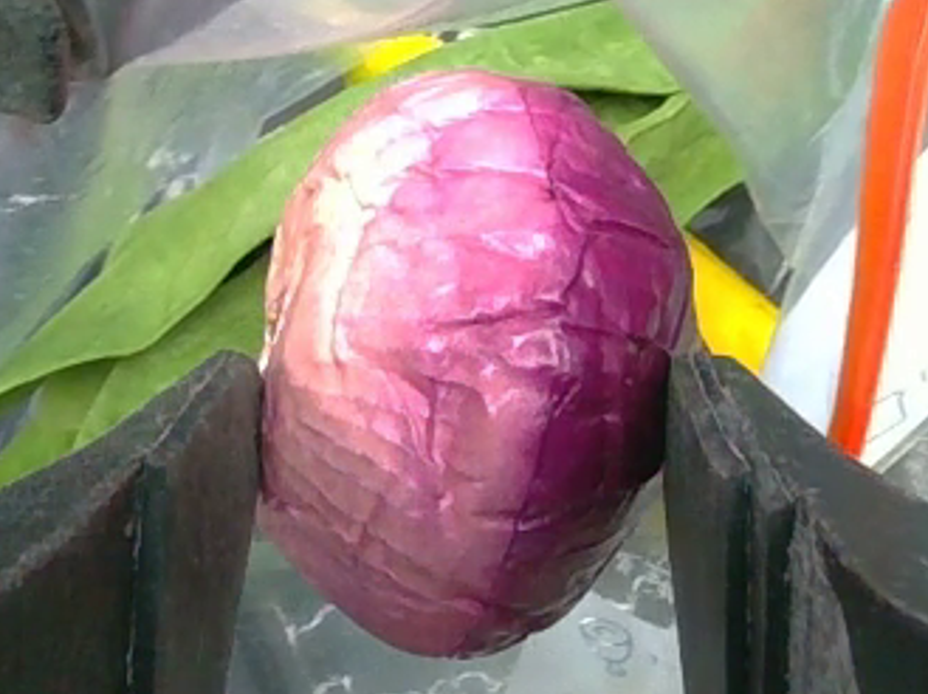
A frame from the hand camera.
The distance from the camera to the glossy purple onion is one hundred thirty millimetres.
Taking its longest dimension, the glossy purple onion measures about sixty-eight millimetres.
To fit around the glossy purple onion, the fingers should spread forty-five millimetres.
